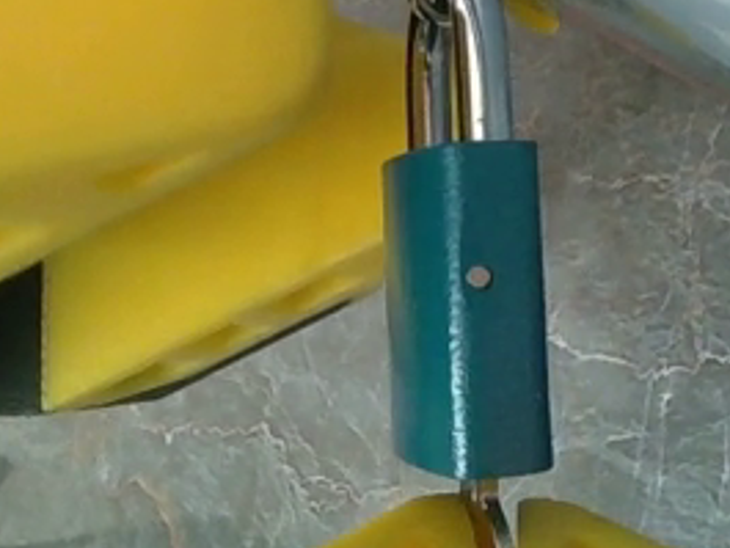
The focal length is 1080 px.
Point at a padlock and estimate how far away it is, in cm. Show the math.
Location: (466, 194)
Edges: (387, 208), (538, 200)
Size in pixels = √((538 − 387)² + (208 − 200)²) = 151 px
Real size ≈ 1.2 cm
Distance from the camera = focal length × real size ÷ size in pixels = 1080 × 1.2 ÷ 151 = 8.6 cm
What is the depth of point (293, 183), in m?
0.120
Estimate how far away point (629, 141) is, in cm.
16.5
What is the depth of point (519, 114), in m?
0.189
